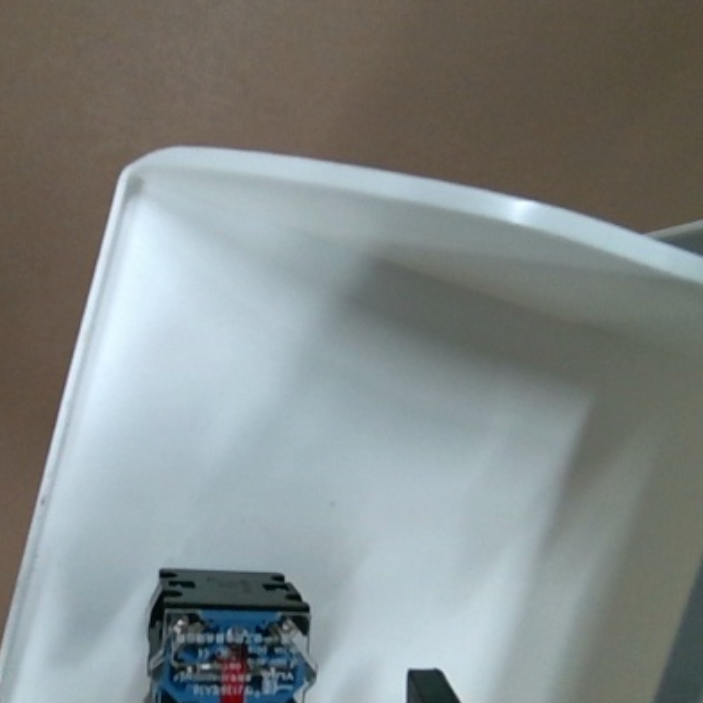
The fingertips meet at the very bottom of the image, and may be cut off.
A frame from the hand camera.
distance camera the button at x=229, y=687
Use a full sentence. From where the picture was taken, the button at x=229, y=687 is about 15.6 cm away.
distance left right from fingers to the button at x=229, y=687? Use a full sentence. The side offset from the fingertips to the button at x=229, y=687 works out to 0.6 cm right.
